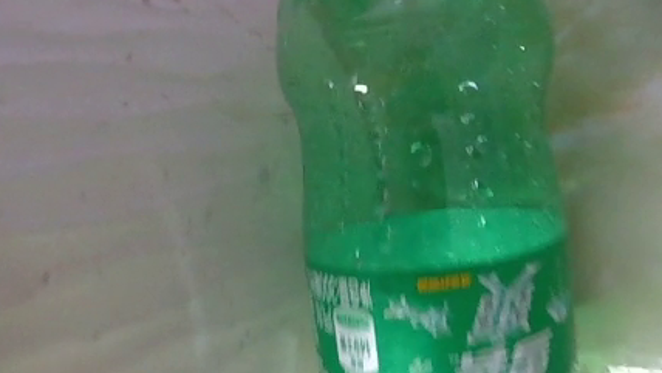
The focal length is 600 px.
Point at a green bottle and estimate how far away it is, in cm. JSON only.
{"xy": [415, 48], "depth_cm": 11.6}
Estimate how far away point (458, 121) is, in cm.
11.8
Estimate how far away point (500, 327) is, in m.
0.12
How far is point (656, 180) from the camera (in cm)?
14.1
